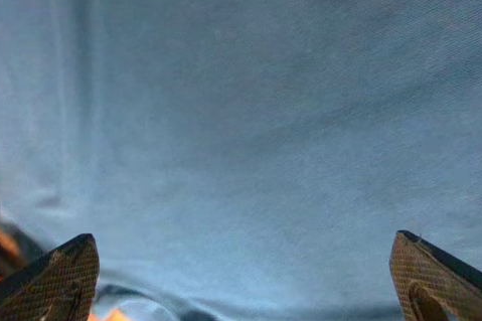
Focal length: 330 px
how much sideways and how much vertical for the gripper to target the cloth at pixel <255, 111>
Use a full sentence. (Use "NOT_FOUND" if it's out of view.) Before approaching the cloth at pixel <255, 111>, the arm must first move 0.7cm to the right and 0.6cm up.
